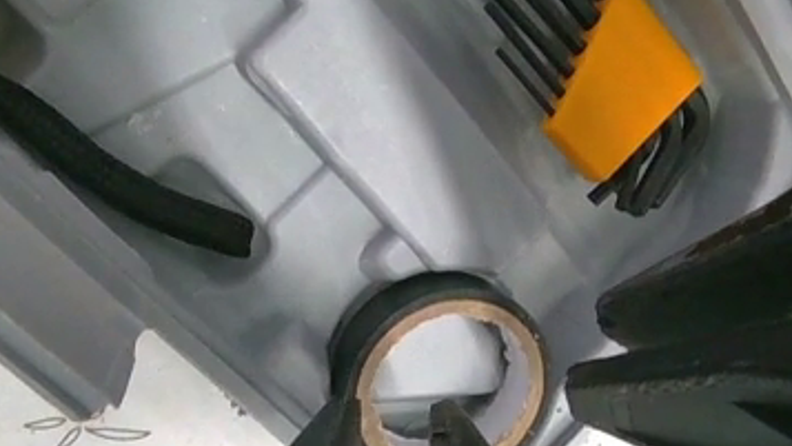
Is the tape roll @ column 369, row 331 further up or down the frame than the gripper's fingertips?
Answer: up
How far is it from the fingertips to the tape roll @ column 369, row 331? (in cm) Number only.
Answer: 1.8
